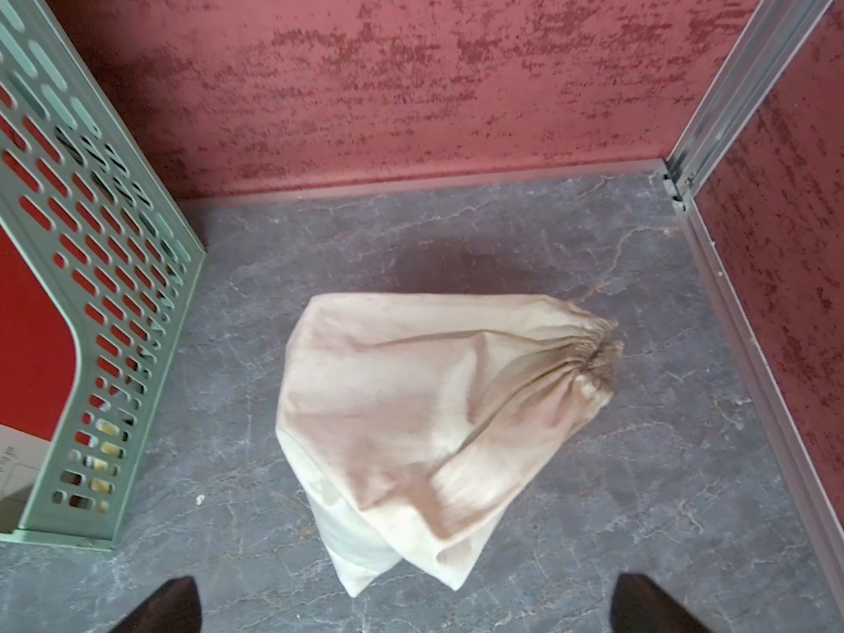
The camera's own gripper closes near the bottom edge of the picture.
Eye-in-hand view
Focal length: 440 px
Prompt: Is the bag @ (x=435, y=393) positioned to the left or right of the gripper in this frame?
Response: right

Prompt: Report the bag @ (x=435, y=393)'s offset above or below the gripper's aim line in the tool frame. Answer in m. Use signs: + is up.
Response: -0.047

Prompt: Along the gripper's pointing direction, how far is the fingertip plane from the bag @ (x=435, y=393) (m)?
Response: 0.156

